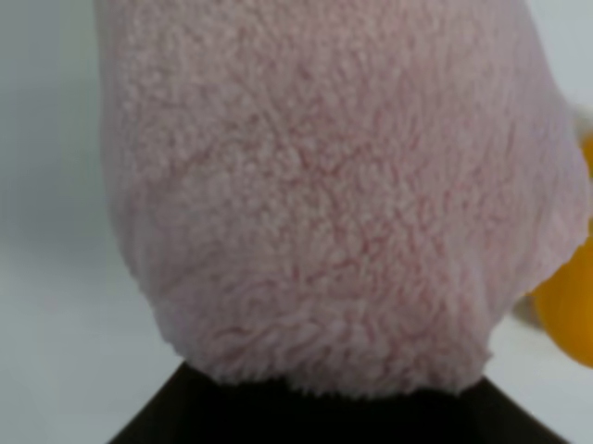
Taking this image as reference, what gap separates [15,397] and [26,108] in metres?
0.144

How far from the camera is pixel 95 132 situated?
257mm

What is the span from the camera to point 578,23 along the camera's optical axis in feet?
0.831

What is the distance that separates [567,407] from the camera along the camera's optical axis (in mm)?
305

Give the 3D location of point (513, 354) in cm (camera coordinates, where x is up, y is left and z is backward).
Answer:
(-7.2, -11.5, -30.1)

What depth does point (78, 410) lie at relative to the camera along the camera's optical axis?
287 mm

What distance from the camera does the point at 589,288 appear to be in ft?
0.785

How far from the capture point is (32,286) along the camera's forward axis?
0.273 meters

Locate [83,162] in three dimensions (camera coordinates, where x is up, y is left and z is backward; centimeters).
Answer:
(2.6, 9.7, -26.0)

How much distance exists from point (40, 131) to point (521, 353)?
0.863 ft

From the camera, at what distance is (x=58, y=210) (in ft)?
0.869

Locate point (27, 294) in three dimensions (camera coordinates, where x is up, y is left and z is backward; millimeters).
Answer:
(-37, 129, -273)

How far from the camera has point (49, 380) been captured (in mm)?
284

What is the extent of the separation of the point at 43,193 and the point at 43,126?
31 millimetres

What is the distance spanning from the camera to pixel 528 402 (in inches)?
12.03

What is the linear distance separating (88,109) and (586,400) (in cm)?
29.4
